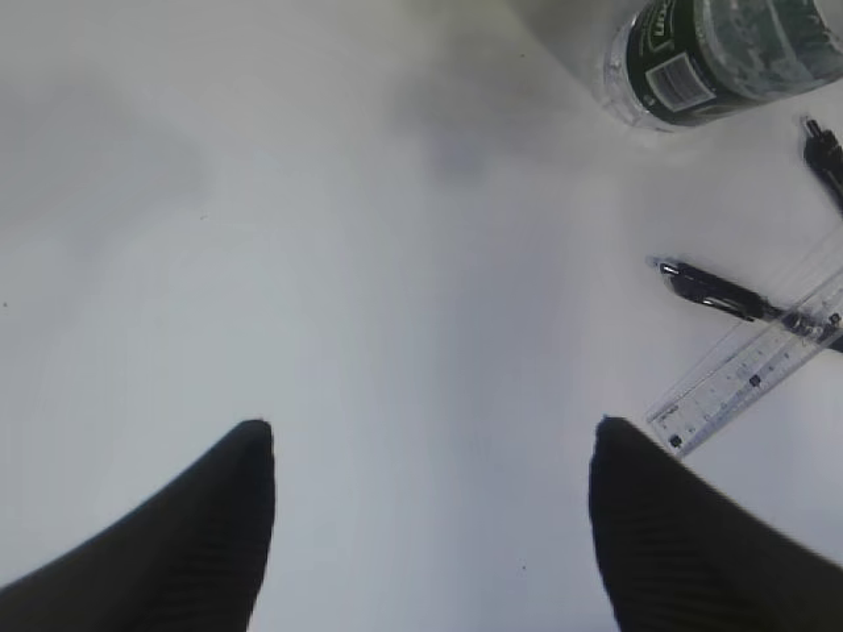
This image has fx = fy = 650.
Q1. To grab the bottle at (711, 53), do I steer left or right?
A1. right

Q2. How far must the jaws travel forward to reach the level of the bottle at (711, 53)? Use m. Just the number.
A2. 0.148

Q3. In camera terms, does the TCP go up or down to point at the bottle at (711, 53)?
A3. up

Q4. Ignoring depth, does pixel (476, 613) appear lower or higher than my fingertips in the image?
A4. lower

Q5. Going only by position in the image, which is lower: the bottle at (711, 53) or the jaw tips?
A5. the jaw tips

